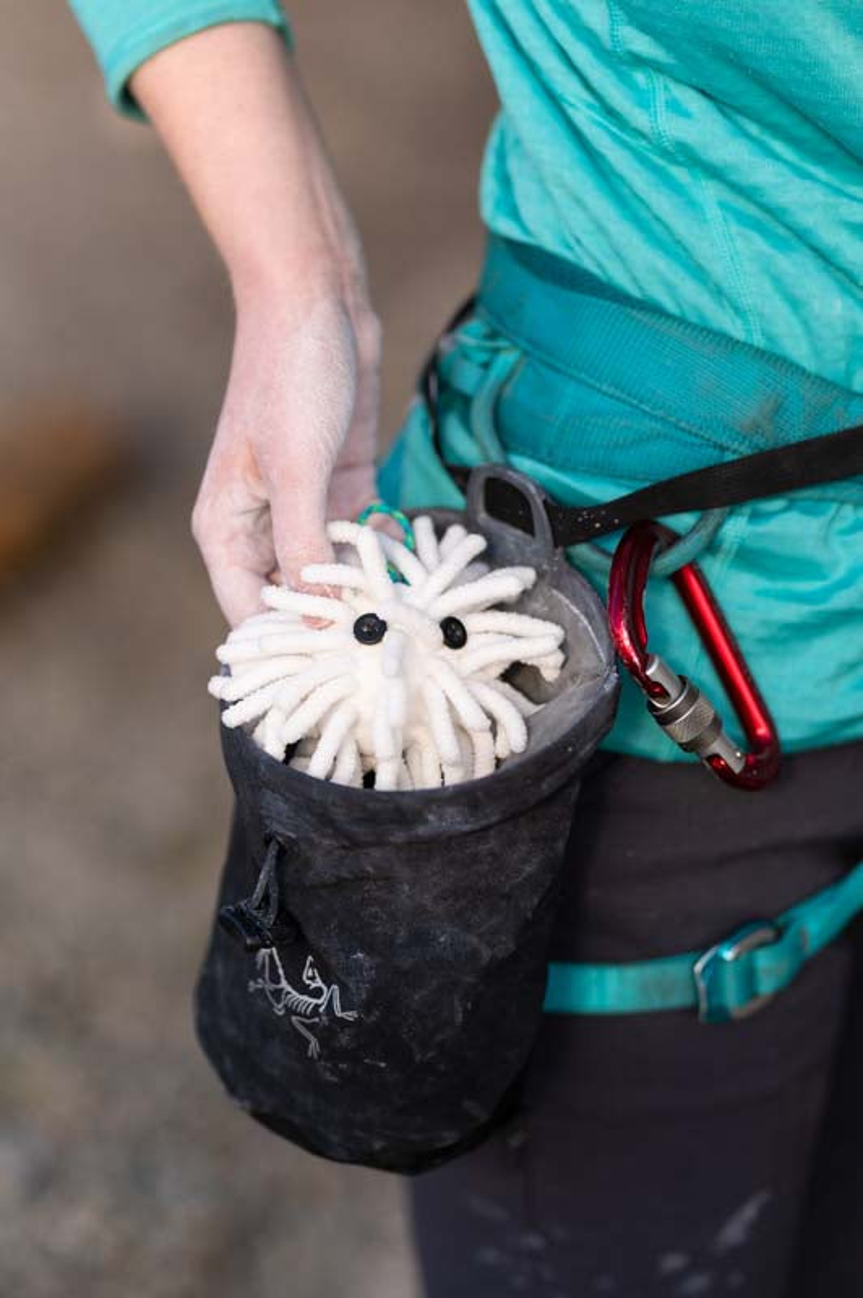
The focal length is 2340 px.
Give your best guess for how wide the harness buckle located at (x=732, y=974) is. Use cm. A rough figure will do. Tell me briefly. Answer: Width-wise, the harness buckle located at (x=732, y=974) comes in at 3cm.
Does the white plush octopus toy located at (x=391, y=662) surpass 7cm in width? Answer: yes
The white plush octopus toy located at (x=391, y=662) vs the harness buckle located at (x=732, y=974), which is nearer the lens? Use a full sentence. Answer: Between the white plush octopus toy located at (x=391, y=662) and the harness buckle located at (x=732, y=974), the one more in the foreground is the white plush octopus toy.
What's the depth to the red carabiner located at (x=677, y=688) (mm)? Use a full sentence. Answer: The estimated depth of the red carabiner located at (x=677, y=688) from the camera is 770mm.
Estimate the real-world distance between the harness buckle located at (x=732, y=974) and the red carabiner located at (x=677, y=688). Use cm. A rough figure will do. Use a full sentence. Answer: The distance from the harness buckle located at (x=732, y=974) to the red carabiner located at (x=677, y=688) is 15cm.
